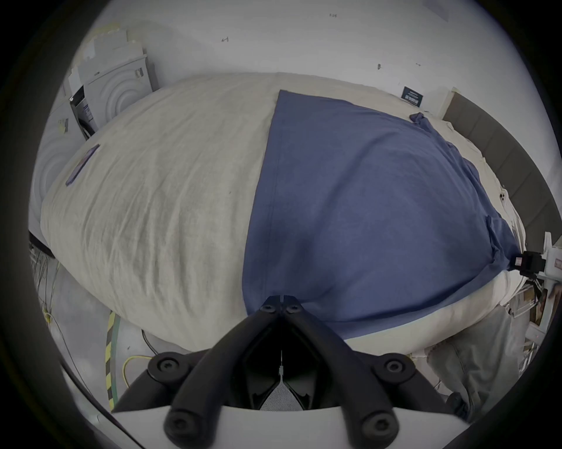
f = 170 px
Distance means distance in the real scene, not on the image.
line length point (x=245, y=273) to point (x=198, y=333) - 2.8 inches
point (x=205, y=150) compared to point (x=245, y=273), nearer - point (x=245, y=273)
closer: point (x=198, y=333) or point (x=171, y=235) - point (x=198, y=333)
